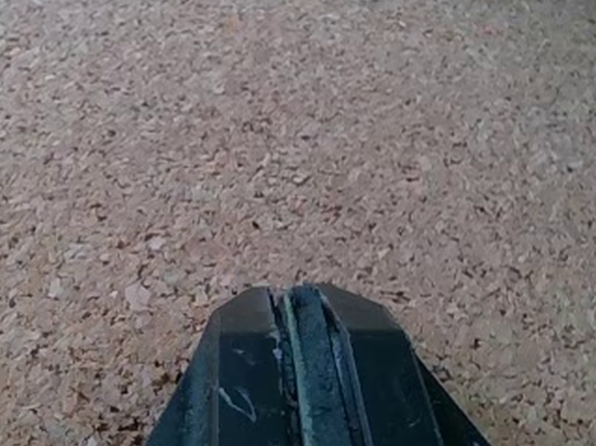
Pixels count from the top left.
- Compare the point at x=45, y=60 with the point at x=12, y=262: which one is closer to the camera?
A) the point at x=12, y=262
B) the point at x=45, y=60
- A
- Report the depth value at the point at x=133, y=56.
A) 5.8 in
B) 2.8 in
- A
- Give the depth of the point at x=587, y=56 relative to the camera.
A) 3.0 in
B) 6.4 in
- B
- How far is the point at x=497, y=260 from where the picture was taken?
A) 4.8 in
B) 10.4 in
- A
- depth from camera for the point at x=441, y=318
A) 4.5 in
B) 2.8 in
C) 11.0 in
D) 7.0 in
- A
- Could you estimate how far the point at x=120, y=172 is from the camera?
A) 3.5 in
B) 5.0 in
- B
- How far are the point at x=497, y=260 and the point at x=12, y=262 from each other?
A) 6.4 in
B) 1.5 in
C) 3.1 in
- C
